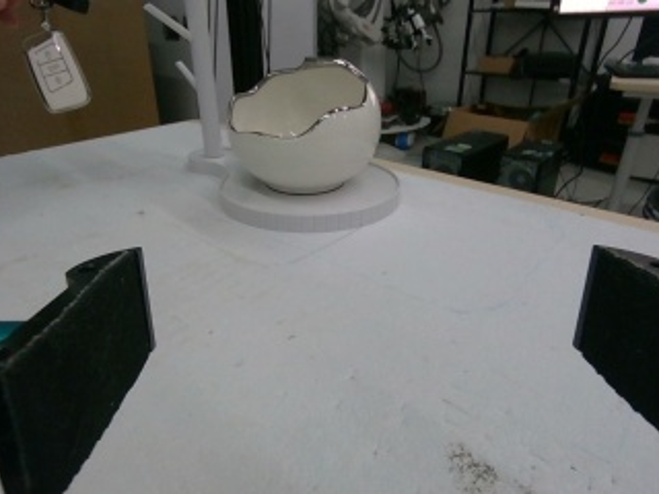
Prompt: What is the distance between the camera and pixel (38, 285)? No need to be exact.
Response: Its depth is about 11 inches.

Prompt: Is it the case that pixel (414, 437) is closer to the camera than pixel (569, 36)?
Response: Yes

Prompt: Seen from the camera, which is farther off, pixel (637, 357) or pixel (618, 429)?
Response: The more distant is pixel (618, 429).

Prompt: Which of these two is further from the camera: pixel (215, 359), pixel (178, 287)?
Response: Pixel (178, 287) is the more distant one.

